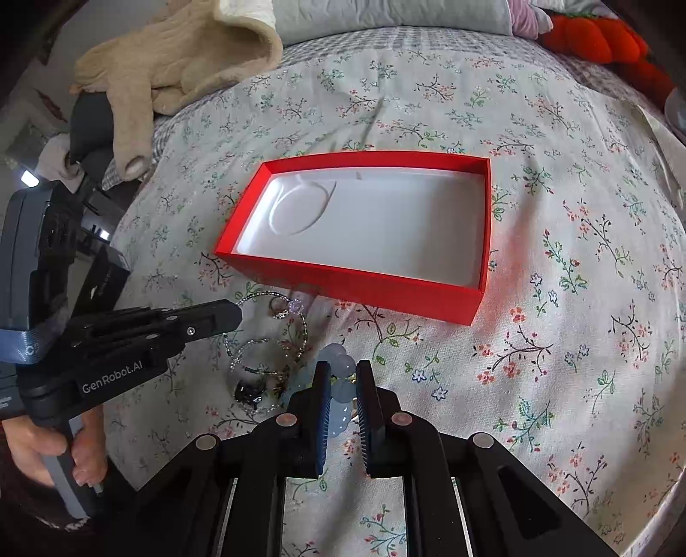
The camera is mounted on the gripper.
[request] From where this photo was taken, how far away is the point at (x=433, y=503)?
[reply] around 4.3 cm
[request] farther from camera: the point at (x=453, y=368) than the point at (x=509, y=207)? True or false?
[reply] false
[request] distance from camera to the point at (x=294, y=312)?
[reply] around 20.7 cm
[request] Estimate the true distance between the point at (x=261, y=504) and the point at (x=121, y=248).
[reply] around 52.9 cm
[request] Of the point at (x=174, y=151) and the point at (x=261, y=504), which sits deeper in the scene?
[reply] the point at (x=174, y=151)
